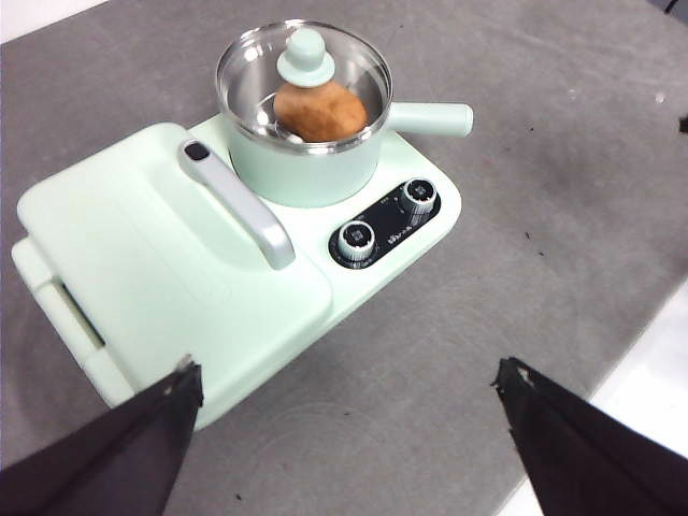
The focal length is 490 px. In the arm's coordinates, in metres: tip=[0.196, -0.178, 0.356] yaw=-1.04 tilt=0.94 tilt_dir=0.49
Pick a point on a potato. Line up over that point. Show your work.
Potato: pixel (319, 111)
Going straight down, the gripper lands: below the image
Gap right in the image ≈ -0.021 m
Gap up in the image ≈ 0.302 m
Image right, in the arm's axes = (cos(yaw), sin(yaw)) = (cos(-1.04), sin(-1.04)) = (0.506, -0.862)
Image up, in the arm's axes = (-sin(yaw), cos(yaw)) = (0.862, 0.506)
Move = gap right * image right + gap up * image up = -0.021 * (0.506, -0.862) + 0.302 * (0.862, 0.506) = (0.250, 0.171) m
Target = tip + move = (0.196, -0.178) + (0.250, 0.171) = (0.446, -0.007) m
Length of the move = sqrt(0.250^2 + 0.171^2) = 0.303 m
Already lined up (within 0.02 m)? 0.303 >= 0.02, so no
